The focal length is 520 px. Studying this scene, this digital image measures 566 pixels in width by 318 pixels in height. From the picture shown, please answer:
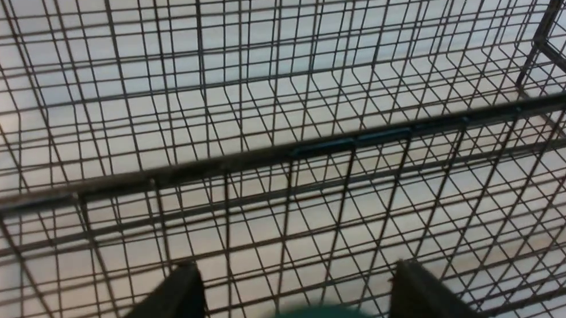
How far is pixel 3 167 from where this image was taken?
0.986 feet

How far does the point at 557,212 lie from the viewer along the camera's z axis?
32.2 cm

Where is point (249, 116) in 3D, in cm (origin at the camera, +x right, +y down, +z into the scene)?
(-2.2, -2.8, 34.6)

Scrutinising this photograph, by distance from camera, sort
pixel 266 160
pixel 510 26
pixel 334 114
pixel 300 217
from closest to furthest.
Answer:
pixel 266 160, pixel 300 217, pixel 334 114, pixel 510 26

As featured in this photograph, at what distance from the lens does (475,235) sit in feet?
0.971

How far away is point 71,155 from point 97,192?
218 mm

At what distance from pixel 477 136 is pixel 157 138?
21.1cm

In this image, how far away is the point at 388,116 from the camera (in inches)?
14.25

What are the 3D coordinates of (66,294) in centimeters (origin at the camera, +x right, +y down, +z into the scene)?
(-10.3, 6.4, 24.7)

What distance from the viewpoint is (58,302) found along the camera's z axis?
23.5 cm

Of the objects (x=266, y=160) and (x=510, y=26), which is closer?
(x=266, y=160)

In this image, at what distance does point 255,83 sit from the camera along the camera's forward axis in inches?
14.84

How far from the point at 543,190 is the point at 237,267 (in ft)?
0.666

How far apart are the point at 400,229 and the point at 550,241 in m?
0.089

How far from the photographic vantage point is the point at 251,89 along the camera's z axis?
1.219 feet

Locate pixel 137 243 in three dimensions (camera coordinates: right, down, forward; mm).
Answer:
(-75, 43, 267)

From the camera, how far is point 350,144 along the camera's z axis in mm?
126

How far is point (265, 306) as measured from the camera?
25.1 centimetres

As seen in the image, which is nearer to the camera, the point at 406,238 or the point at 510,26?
the point at 406,238

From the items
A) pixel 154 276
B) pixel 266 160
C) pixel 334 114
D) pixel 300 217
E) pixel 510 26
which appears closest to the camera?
pixel 266 160

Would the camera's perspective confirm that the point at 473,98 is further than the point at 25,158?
Yes

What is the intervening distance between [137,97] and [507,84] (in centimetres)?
28.0

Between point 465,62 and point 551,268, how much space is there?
0.196 meters
